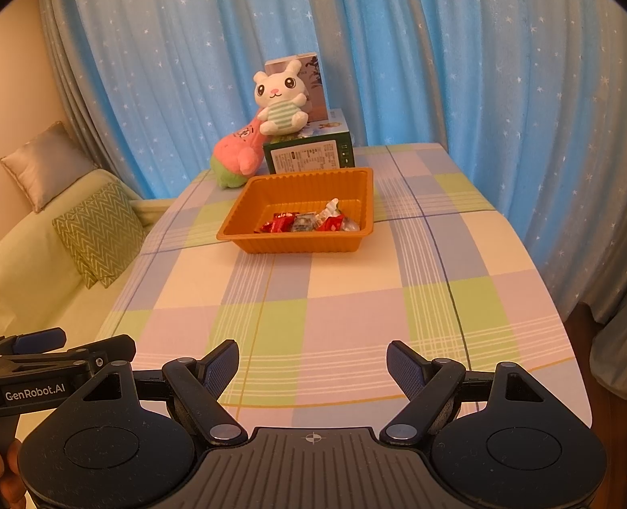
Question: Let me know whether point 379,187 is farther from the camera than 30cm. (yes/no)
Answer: yes

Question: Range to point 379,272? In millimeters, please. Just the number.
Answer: 472

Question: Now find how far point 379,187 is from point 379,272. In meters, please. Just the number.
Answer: 0.270

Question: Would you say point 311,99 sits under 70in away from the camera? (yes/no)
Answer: yes

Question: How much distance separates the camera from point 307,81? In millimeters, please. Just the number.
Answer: 670

